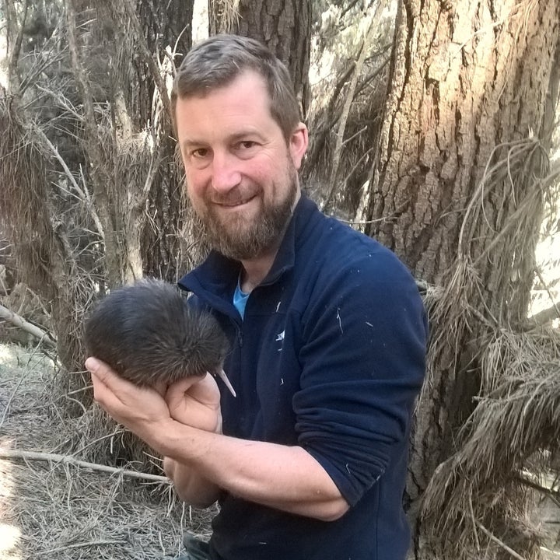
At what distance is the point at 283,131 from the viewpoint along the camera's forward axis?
5.30 feet

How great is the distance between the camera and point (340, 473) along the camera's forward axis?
1260mm

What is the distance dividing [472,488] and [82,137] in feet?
10.3

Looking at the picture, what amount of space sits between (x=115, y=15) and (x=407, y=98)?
1.71m

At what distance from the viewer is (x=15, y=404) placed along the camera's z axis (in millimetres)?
4148

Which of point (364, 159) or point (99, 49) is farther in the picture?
point (99, 49)

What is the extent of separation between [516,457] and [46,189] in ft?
9.41

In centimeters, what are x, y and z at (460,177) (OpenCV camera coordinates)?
(62, -35, 198)

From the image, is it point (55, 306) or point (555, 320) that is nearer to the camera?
point (555, 320)

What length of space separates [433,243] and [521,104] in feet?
1.76

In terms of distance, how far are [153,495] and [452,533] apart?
186cm

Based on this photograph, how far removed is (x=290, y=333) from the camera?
1413 mm

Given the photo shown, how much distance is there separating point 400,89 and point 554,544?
1697 millimetres

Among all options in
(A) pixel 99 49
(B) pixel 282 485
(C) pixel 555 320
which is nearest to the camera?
(B) pixel 282 485

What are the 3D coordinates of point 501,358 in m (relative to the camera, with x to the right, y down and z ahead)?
(0.72, 0.25, 1.88)

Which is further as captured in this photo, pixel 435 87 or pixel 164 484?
pixel 164 484

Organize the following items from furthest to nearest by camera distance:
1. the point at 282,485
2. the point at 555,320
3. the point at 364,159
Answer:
the point at 364,159 → the point at 555,320 → the point at 282,485

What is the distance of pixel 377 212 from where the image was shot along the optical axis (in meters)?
2.17

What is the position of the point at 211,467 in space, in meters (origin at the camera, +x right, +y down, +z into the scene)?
(-0.16, 0.44, 1.36)

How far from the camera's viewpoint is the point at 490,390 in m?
1.90

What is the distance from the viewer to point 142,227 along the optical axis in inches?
127

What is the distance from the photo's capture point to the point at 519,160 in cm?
193

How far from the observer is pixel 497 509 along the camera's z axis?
2.03 m
